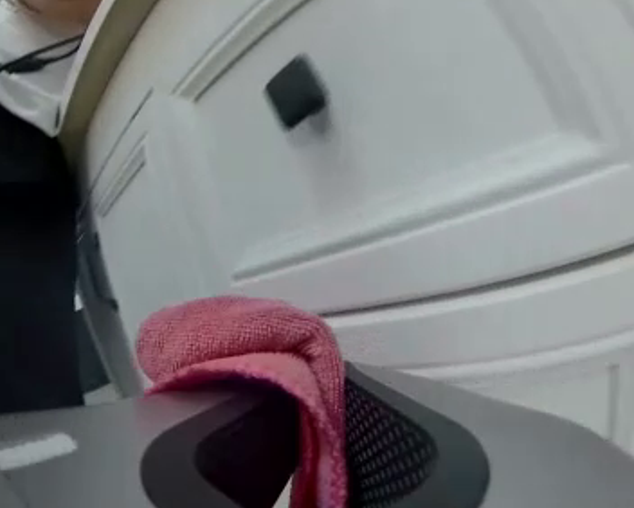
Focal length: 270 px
Q: What depth would a depth sensor at the camera report for the pink cloth at (267, 364)?
A: 8.4 centimetres.
Q: Hey, which is nearer the camera, pixel (512, 274) or pixel (200, 195)?
A: Pixel (512, 274).
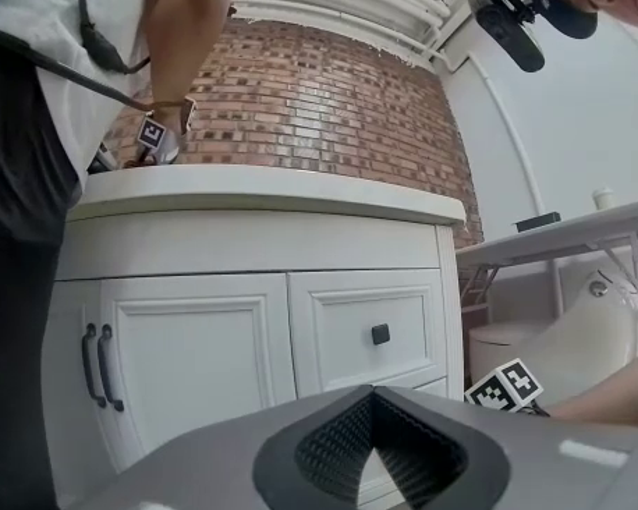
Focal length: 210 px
Q: What depth would a depth sensor at the camera report for pixel (272, 250)?
A: 31.5 centimetres.
Q: Hey, which is nearer the camera, pixel (194, 181) or pixel (518, 158)?
A: Pixel (194, 181).
